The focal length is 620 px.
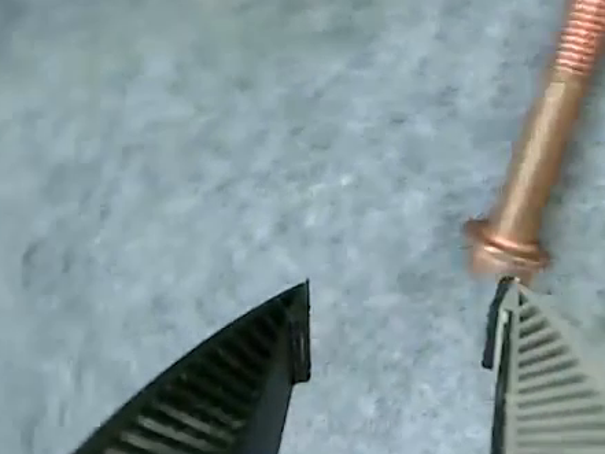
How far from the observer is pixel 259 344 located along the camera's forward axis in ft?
0.362

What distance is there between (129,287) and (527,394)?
11.5 centimetres

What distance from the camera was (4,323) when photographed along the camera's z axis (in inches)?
7.45

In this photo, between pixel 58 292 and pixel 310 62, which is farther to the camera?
pixel 58 292

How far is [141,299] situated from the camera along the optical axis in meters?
0.174

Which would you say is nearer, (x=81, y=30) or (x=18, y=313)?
(x=81, y=30)

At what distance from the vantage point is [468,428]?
0.166 m

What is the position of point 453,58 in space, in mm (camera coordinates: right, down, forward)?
(32, -36, 130)

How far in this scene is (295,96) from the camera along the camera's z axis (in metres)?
0.141

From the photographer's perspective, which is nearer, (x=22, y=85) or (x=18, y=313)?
(x=22, y=85)

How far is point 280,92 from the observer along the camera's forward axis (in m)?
0.141

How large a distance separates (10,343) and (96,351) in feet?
0.092

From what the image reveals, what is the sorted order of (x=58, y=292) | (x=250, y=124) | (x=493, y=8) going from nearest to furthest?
(x=493, y=8) → (x=250, y=124) → (x=58, y=292)

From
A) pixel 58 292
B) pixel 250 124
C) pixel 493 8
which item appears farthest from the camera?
pixel 58 292

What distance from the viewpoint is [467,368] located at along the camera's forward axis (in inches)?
6.27

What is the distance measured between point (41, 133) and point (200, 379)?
0.091m

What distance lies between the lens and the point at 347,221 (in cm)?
15.0

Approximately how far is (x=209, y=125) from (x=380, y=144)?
41mm

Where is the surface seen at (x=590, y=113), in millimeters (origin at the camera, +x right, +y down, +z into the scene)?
(61, -24, 128)

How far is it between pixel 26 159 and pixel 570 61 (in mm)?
134

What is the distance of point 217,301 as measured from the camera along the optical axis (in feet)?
0.552

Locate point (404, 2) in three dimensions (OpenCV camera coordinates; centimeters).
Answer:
(2.1, -4.7, 12.8)
